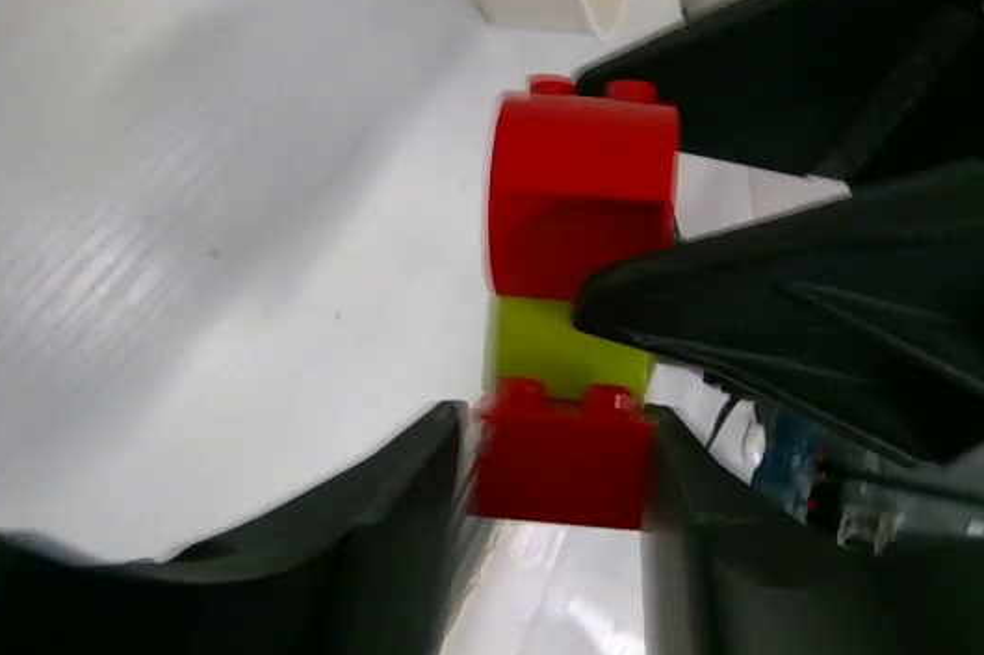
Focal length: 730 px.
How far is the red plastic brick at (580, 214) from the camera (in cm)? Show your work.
Actual span ≈ 3.5 cm
Edge pixels: (576, 293), (588, 97)
Span in the image = √((588 - 576)² + (293 - 97)²) = 196 px
Depth = focal length · actual span / span in the image = 730 · 3.5 / 196 = 13.0 cm
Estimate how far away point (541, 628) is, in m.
0.501
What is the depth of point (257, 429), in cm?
26.8
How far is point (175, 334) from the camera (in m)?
0.233
